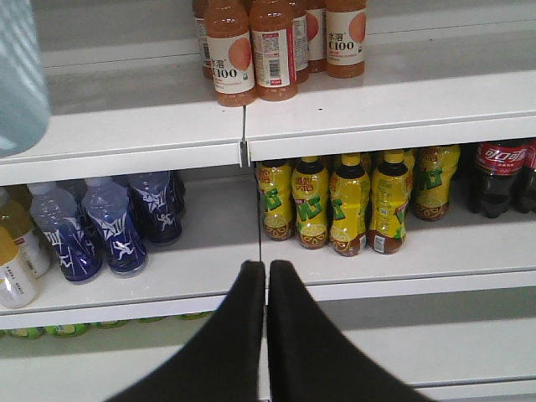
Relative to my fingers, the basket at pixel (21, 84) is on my left.
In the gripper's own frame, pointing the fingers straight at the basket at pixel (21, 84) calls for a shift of 114 millimetres left and 46 millimetres up.
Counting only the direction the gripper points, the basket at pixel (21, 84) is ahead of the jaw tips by 100 millimetres.
